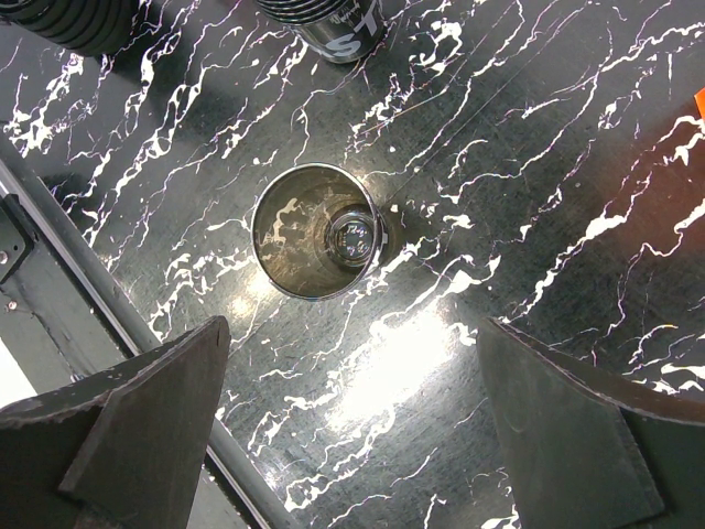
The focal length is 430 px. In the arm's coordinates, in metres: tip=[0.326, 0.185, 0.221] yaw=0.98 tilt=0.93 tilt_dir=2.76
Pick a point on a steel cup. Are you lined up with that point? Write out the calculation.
Steel cup: pixel (317, 231)
Going straight down, the gripper lands at: (425, 299)
Error right in the image ~ -0.093 m
Error up in the image ~ 0.058 m
Image right, in the arm's axes = (cos(yaw), sin(yaw)) = (cos(0.98), sin(0.98)) = (0.557, 0.830)
Image up, in the arm's axes = (-sin(yaw), cos(yaw)) = (-0.830, 0.557)
Move = error right * image right + error up * image up = -0.093 * (0.557, 0.830) + 0.058 * (-0.830, 0.557) = (-0.100, -0.045) m
Goal = tip + move = (0.326, 0.185) + (-0.100, -0.045) = (0.226, 0.140) m
Distance to move = sqrt((-0.100)**2 + (-0.045)**2) = 0.110 m
Lined up (within 0.02 m)? 0.110 >= 0.02, so no
